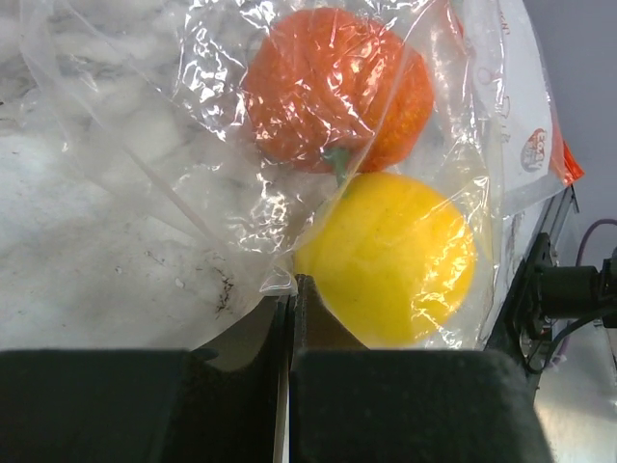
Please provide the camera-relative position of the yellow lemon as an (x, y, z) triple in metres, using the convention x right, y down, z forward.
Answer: (0.032, 0.009, 0.153)
